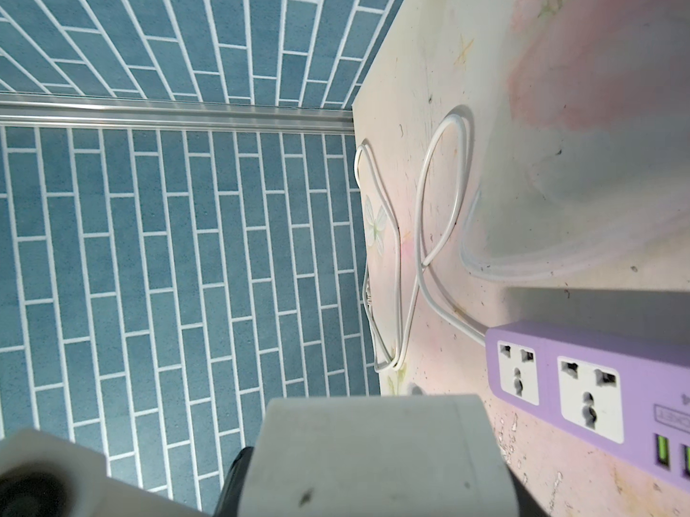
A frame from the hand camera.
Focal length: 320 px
Fingertips: closer than 7 cm to the white charger block at 330,482? Answer: yes
